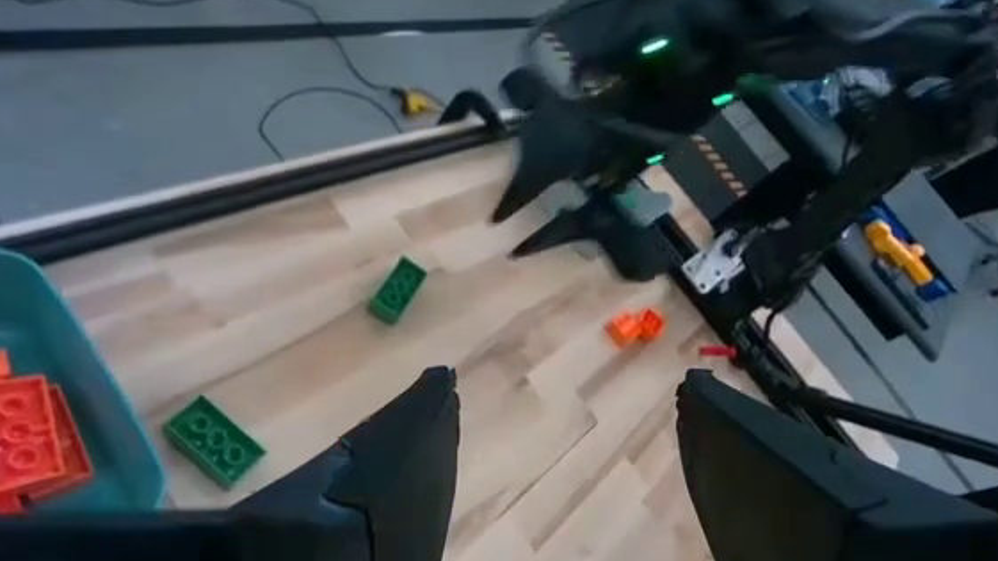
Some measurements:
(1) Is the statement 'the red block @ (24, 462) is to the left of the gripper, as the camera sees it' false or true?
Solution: True
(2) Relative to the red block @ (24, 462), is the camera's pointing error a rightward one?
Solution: Yes
